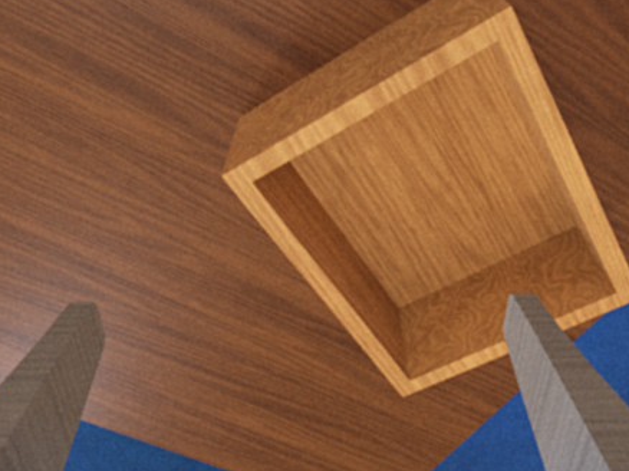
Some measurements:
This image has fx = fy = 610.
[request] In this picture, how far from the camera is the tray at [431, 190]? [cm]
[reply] 24.3 centimetres.
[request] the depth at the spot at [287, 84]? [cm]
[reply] 22.3 centimetres.
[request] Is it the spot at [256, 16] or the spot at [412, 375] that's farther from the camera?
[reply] The spot at [412, 375].
